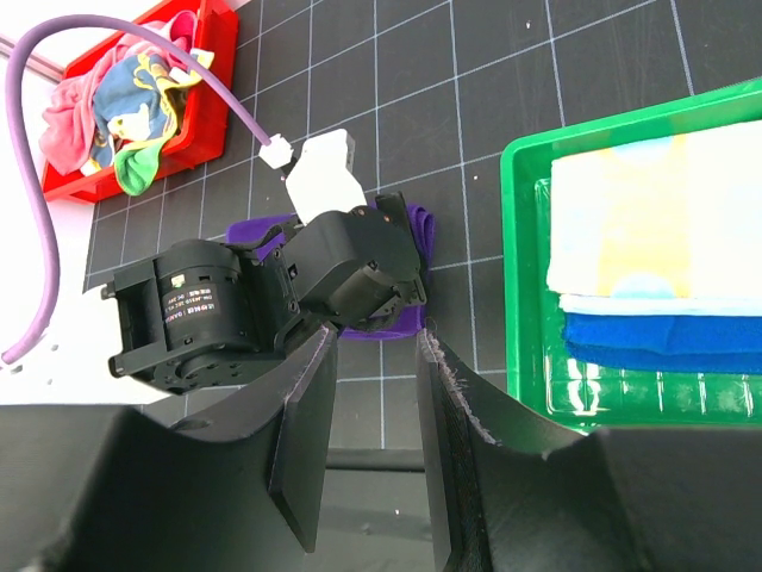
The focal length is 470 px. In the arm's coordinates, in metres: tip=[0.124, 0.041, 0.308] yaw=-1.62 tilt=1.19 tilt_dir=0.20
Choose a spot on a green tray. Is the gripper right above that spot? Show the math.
Green tray: pixel (578, 393)
Going straight down, the gripper lands at: (566, 380)
Gap right in the image ≈ 0.008 m
Gap up in the image ≈ -0.012 m
Image right, in the arm's axes = (cos(yaw), sin(yaw)) = (cos(-1.62), sin(-1.62)) = (-0.049, -0.999)
Image up, in the arm's axes = (-sin(yaw), cos(yaw)) = (0.999, -0.049)
Move = gap right × image right + gap up × image up = 0.008 × (-0.049, -0.999) + (-0.012) × (0.999, -0.049) = (-0.012, -0.007) m
Target = tip + move = (0.124, 0.041) + (-0.012, -0.007) = (0.112, 0.034) m
Length of the move = √((-0.012)² + (-0.007)²) = 0.014 m
Lined up (within 0.02 m)? 0.014 < 0.02, so yes
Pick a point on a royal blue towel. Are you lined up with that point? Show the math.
Royal blue towel: pixel (692, 344)
Going straight down, the gripper lands at: (566, 380)
Gap right in the image ≈ 0.094 m
Gap up in the image ≈ 0.023 m
Image right, in the arm's axes = (cos(yaw), sin(yaw)) = (cos(-1.62), sin(-1.62)) = (-0.049, -0.999)
Image up, in the arm's axes = (-sin(yaw), cos(yaw)) = (0.999, -0.049)
Move = gap right × image right + gap up × image up = 0.094 × (-0.049, -0.999) + 0.023 × (0.999, -0.049) = (0.018, -0.095) m
Target = tip + move = (0.124, 0.041) + (0.018, -0.095) = (0.142, -0.054) m
Length of the move = √(0.018² + (-0.095)²) = 0.097 m
Lined up (within 0.02 m)? 0.097 ≥ 0.02, so no
